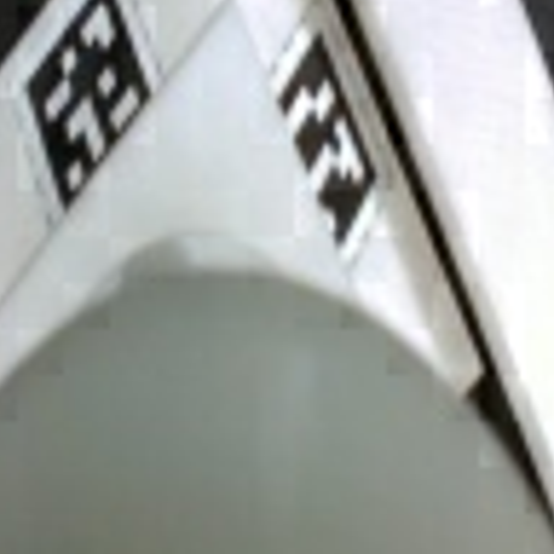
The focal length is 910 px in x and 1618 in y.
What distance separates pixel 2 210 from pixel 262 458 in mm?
112

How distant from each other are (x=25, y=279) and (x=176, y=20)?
0.168 feet

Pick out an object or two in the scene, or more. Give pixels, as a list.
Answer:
- tagged base block (124, 100)

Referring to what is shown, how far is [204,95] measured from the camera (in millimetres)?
121

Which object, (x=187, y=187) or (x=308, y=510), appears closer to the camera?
(x=308, y=510)

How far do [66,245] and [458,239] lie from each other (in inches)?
2.83

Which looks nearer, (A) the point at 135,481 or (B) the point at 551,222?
(A) the point at 135,481

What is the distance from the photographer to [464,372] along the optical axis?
17.9cm

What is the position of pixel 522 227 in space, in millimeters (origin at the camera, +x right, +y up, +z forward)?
(42, 5, 161)

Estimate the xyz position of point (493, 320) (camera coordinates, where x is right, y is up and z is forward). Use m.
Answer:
(0.038, -0.004, 0.164)

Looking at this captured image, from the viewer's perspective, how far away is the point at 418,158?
0.160 meters

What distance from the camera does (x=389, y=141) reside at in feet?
0.567

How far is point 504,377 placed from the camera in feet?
0.548

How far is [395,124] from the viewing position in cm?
17.3

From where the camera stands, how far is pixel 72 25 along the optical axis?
0.165 m

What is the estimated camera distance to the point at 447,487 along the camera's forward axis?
7.0 centimetres

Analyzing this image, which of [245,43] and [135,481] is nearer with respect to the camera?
[135,481]

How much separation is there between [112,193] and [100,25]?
4.7 cm
